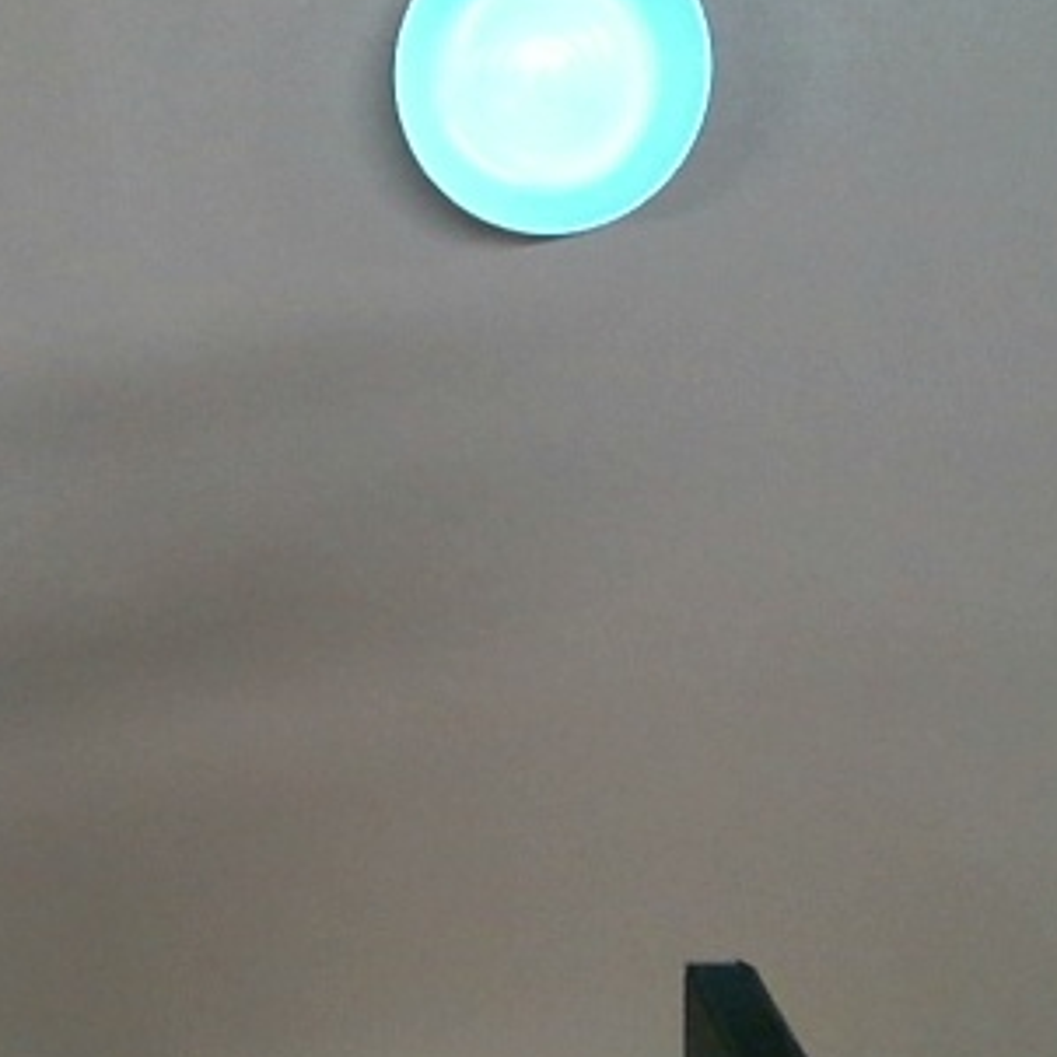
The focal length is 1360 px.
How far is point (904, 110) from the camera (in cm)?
54.5
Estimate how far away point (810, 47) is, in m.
0.54
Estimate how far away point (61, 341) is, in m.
0.58
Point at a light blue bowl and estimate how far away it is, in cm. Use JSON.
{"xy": [558, 33], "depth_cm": 53.9}
